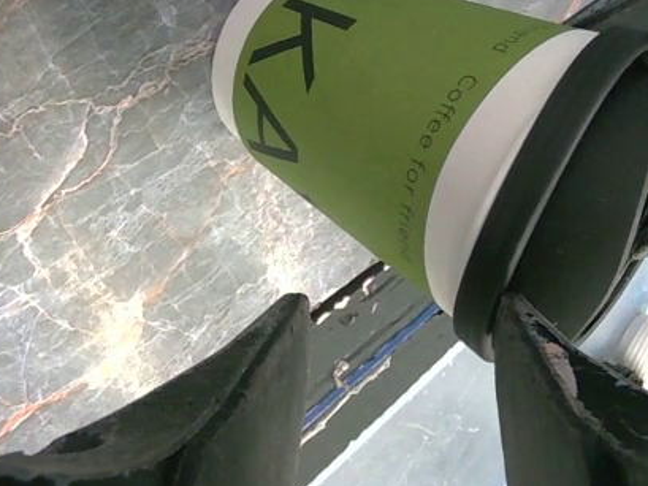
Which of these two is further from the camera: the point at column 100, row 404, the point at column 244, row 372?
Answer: The point at column 100, row 404
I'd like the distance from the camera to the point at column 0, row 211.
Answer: Approximately 185 millimeters
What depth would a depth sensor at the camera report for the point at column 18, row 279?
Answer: Approximately 198 millimeters
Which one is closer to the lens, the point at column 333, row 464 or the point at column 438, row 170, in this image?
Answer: The point at column 438, row 170
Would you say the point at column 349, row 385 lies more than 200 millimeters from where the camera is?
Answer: Yes
